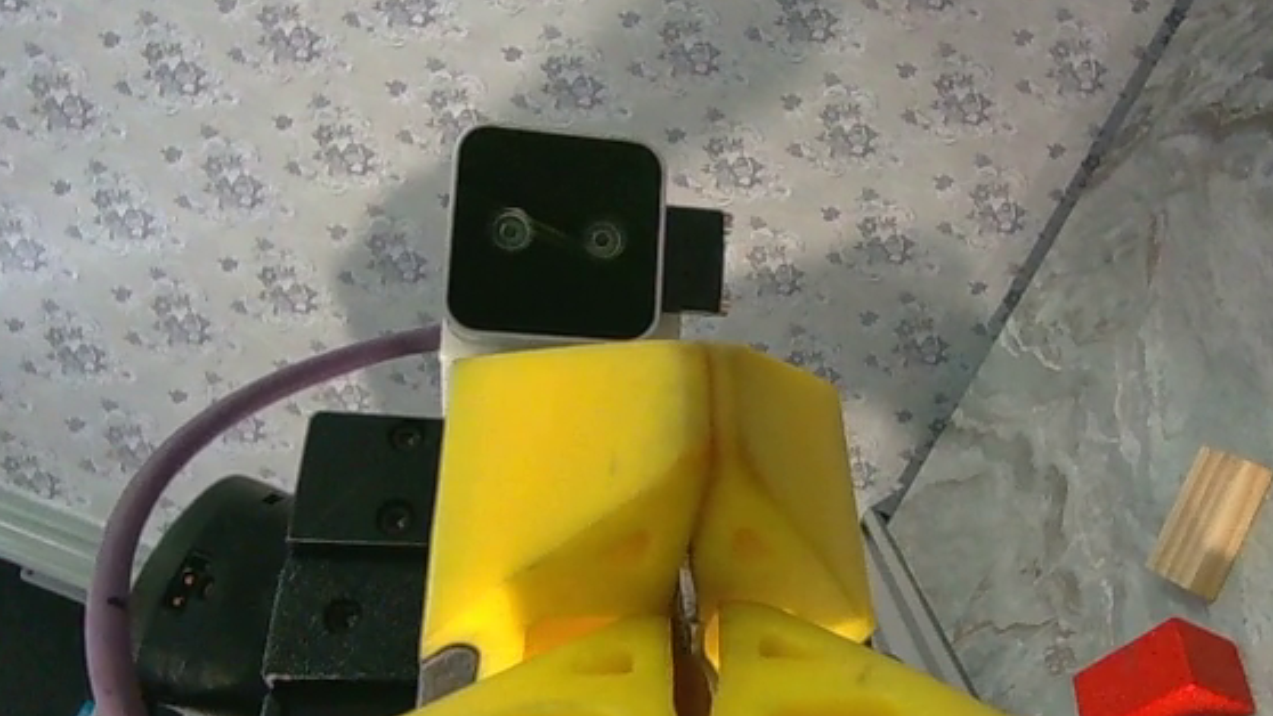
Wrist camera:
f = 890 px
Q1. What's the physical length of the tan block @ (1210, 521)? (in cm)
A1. Around 6.0 cm, longest side.

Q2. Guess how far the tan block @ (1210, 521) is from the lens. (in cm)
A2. 36.8 cm from the camera.

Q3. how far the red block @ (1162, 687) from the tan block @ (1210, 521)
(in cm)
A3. That's roughly 7.5 cm.

